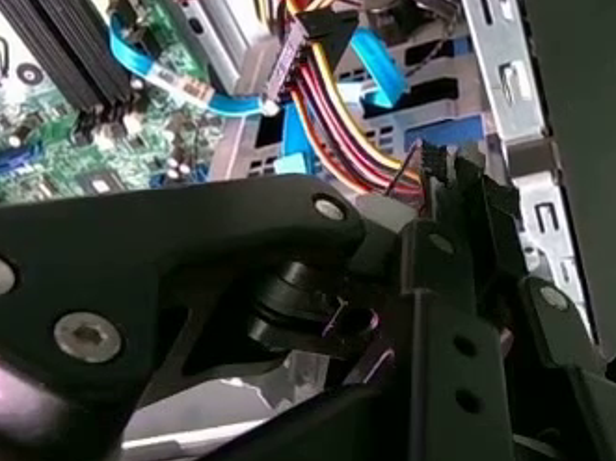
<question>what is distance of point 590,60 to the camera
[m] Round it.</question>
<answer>0.16</answer>
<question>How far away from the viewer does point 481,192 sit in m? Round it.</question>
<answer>0.15</answer>
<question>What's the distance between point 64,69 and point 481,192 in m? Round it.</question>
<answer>0.27</answer>
